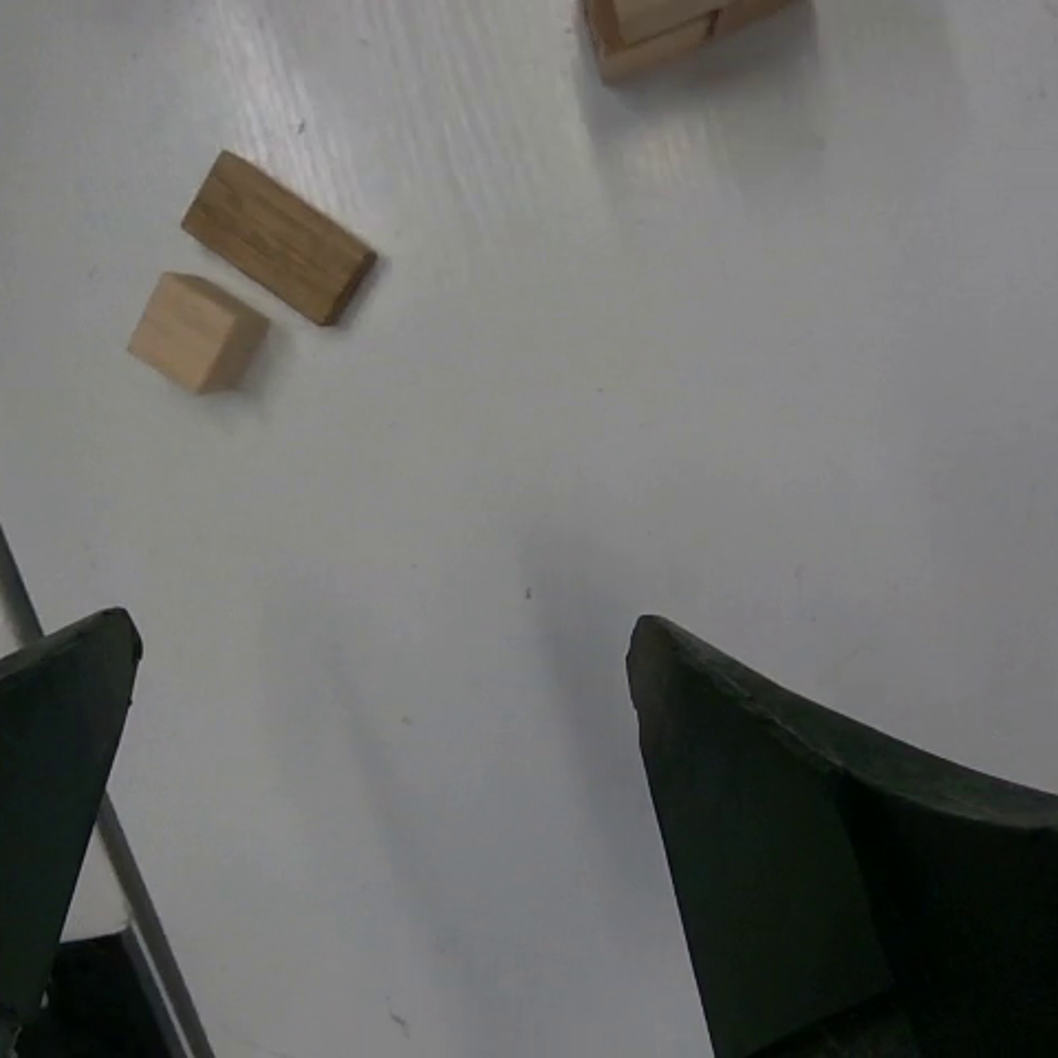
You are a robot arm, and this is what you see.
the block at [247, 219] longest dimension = 6cm
